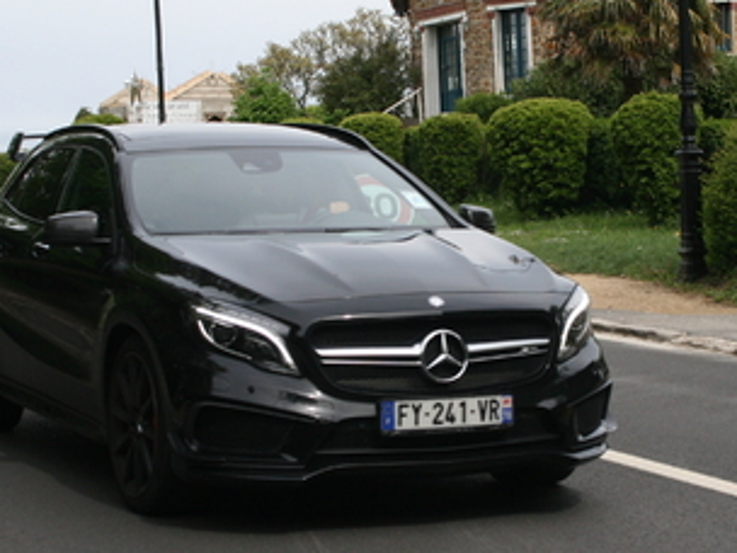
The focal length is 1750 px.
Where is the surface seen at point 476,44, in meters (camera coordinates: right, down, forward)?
(2.85, -6.11, 46.16)

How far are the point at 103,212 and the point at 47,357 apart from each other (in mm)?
799

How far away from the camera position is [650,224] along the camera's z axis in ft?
83.9

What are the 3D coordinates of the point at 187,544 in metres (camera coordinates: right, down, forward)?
(-0.69, 1.03, 6.78)

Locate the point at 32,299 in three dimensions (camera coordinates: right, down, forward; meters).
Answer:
(-1.64, 0.11, 8.66)

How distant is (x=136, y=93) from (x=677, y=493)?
5773cm

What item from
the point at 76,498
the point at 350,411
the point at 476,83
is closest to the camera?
the point at 350,411

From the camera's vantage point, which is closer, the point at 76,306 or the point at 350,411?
the point at 350,411

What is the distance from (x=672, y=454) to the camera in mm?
8632

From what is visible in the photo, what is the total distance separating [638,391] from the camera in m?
11.0

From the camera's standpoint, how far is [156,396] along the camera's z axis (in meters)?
7.06

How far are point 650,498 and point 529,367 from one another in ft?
3.44

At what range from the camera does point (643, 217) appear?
26.0 metres

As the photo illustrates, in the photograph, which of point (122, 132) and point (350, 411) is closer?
point (350, 411)

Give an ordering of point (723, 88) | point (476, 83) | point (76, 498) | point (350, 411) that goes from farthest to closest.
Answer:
point (476, 83) > point (723, 88) > point (76, 498) > point (350, 411)

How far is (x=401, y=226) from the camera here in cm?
805

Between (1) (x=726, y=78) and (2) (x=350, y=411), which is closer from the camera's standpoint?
(2) (x=350, y=411)

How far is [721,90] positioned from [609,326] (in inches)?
760

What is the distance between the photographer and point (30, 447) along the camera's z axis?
30.3ft

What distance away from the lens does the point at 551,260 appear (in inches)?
847

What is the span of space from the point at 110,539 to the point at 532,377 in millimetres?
1767

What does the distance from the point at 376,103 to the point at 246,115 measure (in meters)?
6.30

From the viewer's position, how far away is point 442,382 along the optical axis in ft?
22.0
